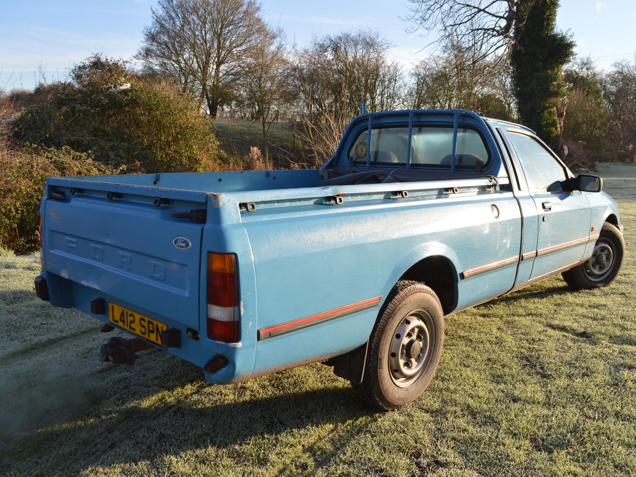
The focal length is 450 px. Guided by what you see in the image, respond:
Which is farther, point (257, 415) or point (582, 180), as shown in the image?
point (582, 180)

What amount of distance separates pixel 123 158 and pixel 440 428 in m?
12.8

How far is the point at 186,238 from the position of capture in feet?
7.02

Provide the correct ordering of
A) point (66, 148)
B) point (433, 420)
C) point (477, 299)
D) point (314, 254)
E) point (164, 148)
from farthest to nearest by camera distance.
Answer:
point (164, 148), point (66, 148), point (477, 299), point (433, 420), point (314, 254)

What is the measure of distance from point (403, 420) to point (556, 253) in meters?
2.48

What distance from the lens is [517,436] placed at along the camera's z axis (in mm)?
2665

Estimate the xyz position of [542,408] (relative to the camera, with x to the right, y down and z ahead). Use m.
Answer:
(1.46, 1.11, 2.94)

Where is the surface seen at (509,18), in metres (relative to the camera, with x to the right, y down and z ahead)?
(7.92, -9.06, 18.64)

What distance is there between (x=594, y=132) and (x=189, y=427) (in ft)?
94.3

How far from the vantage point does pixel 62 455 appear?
2517 millimetres

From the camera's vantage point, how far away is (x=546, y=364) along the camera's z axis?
356 centimetres

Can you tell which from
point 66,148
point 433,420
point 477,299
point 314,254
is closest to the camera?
point 314,254

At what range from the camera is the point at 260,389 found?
3181 mm

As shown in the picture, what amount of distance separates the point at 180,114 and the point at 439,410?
13.6 m

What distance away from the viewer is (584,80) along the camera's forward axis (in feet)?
88.7

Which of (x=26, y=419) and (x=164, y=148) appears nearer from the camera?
(x=26, y=419)

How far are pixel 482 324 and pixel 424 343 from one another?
1.58 meters

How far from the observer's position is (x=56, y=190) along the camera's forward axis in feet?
10.3

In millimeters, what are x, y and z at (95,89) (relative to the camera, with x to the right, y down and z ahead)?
(-6821, -4549, 14034)

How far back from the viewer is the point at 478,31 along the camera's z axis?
18661 mm

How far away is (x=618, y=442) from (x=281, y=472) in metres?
1.95

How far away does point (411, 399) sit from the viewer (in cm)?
295
